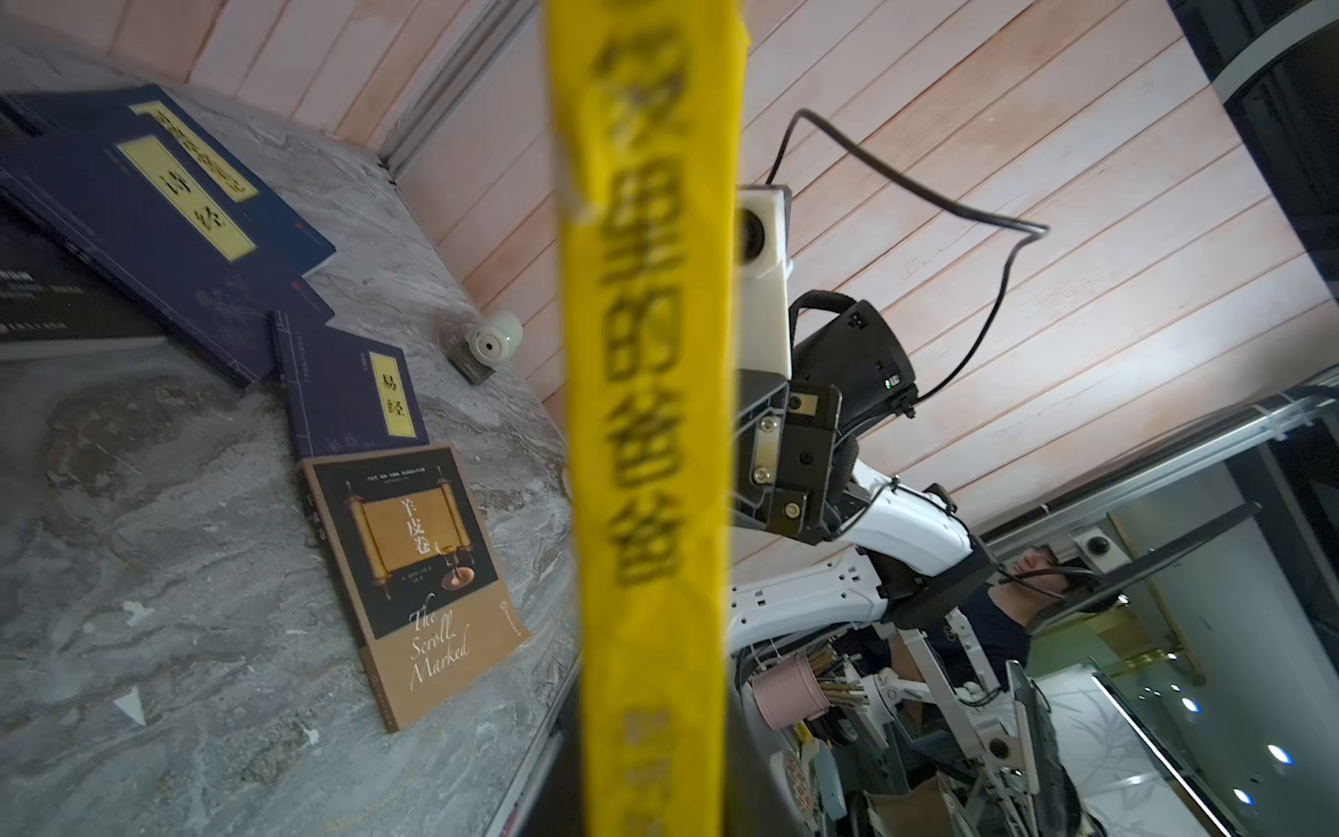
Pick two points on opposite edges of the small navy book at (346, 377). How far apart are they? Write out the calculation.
Real size ≈ 12.3 cm
Edge pixels: (286, 389), (406, 367)
Size in pixels = √((406 - 286)² + (389 - 367)²) = 122 px
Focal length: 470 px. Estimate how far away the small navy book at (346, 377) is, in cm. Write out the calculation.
Depth = focal length × real size / size in pixels = 470 × 12.3 / 122 = 47.4 cm
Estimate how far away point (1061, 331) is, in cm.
64.0
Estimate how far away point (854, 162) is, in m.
0.662
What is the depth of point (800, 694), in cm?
78.0
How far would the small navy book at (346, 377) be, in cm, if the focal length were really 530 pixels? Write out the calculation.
Depth = focal length × real size / size in pixels = 530 × 12.3 / 122 = 53.4 cm
